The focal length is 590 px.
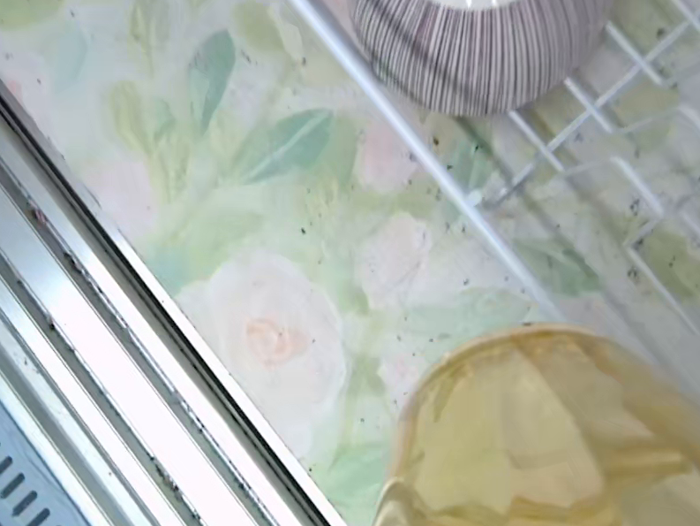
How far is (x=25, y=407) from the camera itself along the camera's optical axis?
0.30m

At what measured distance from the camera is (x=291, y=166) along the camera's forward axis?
0.972ft

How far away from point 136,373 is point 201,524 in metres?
0.08

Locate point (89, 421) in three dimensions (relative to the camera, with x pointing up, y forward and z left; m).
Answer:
(-0.077, 0.300, 0.135)

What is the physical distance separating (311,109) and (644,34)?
0.509 feet

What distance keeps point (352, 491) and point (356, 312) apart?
8.0 cm

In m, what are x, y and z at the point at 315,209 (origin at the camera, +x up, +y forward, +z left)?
(0.022, 0.292, 0.017)

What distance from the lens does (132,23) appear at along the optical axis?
0.32 meters

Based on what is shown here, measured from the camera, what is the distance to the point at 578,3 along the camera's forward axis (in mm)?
226

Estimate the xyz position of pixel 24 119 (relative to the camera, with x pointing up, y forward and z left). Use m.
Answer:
(0.068, 0.321, 0.171)

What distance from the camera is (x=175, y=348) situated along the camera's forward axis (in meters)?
0.30

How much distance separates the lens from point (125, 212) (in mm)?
306

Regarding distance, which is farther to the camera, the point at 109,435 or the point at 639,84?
the point at 109,435

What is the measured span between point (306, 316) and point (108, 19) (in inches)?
6.91

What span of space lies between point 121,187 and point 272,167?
0.08m

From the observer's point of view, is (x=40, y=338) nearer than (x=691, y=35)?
No

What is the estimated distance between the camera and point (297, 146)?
29.7 centimetres

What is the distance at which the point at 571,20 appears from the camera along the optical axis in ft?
0.75

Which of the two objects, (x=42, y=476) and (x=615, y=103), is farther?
(x=42, y=476)

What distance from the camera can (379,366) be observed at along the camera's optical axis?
28.1cm

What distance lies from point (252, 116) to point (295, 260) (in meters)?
0.07
